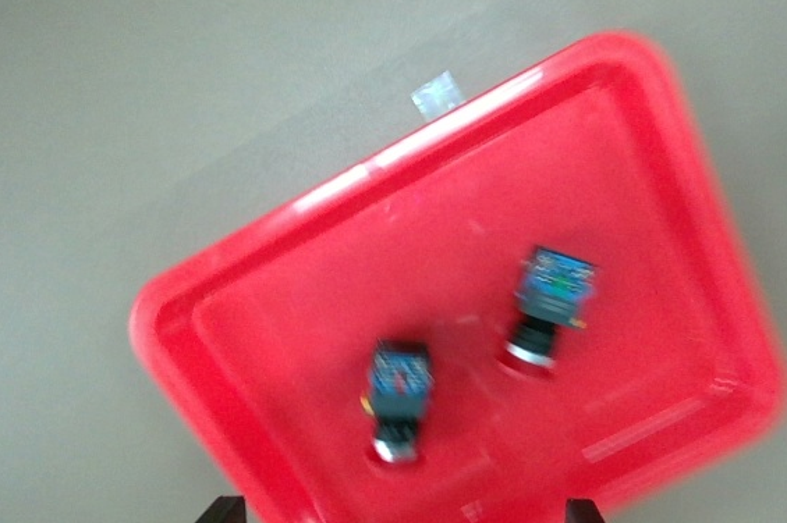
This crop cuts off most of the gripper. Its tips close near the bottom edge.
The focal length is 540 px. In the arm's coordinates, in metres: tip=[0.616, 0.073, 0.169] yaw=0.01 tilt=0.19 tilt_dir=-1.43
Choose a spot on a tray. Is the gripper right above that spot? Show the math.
Tray: pixel (341, 274)
Where the gripper would land: (417, 326)
Gap right in the image ≈ -0.044 m
Gap up in the image ≈ 0.034 m
Image right, in the arm's axes = (cos(yaw), sin(yaw)) = (cos(0.01), sin(0.01)) = (1.000, 0.010)
Image up, in the arm's axes = (-sin(yaw), cos(yaw)) = (-0.010, 1.000)
Move = gap right · image right + gap up · image up = -0.044 · (1.000, 0.010) + 0.034 · (-0.010, 1.000) = (-0.044, 0.034) m
Target = tip + move = (0.616, 0.073) + (-0.044, 0.034) = (0.572, 0.107) m
Distance to move = √((-0.044)² + 0.034²) = 0.056 m
Lined up (within 0.02 m)? 0.056 ≥ 0.02, so no
